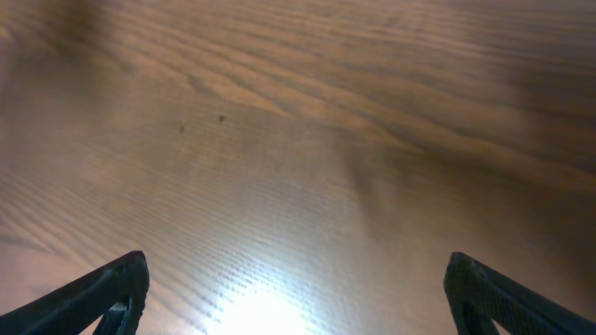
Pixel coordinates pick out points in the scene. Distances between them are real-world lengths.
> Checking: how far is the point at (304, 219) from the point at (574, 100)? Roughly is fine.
around 19 cm
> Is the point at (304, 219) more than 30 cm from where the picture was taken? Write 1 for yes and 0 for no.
0
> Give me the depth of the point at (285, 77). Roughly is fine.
around 25 cm
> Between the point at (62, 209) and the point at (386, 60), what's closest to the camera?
the point at (386, 60)
